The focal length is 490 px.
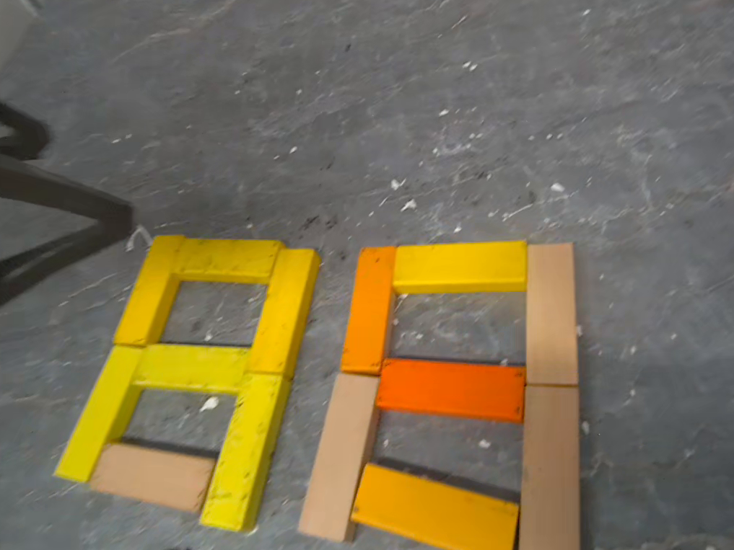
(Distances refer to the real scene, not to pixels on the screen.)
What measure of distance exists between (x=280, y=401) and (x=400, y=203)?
16.2 cm

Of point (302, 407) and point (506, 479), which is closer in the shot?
point (506, 479)

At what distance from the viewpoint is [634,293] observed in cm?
28.3

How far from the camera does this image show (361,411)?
29.8cm

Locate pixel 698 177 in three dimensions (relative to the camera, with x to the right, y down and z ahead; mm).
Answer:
(226, -62, 302)

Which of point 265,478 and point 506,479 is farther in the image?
point 265,478

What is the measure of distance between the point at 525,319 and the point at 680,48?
248 mm

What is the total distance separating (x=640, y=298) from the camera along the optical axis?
280 mm

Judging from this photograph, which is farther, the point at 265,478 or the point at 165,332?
the point at 165,332

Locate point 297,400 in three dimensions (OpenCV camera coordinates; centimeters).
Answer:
(-4.4, 7.9, 33.3)

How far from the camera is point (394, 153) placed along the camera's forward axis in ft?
1.329

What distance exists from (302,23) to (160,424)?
1.294 feet

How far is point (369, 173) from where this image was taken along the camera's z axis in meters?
0.405

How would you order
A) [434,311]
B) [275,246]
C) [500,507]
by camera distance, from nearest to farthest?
[500,507]
[434,311]
[275,246]

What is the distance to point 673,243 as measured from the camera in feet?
0.946

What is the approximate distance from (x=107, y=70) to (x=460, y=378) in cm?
55.3

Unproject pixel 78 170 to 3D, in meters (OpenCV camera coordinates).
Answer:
(-0.281, -0.096, 0.538)

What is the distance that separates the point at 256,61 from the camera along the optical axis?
53.1 centimetres

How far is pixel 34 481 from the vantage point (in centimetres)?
37.7

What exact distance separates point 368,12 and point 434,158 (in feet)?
0.675

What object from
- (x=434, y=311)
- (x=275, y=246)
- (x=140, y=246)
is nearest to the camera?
(x=434, y=311)

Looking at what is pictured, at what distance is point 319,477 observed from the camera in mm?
289

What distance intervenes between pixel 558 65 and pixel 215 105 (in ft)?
1.086
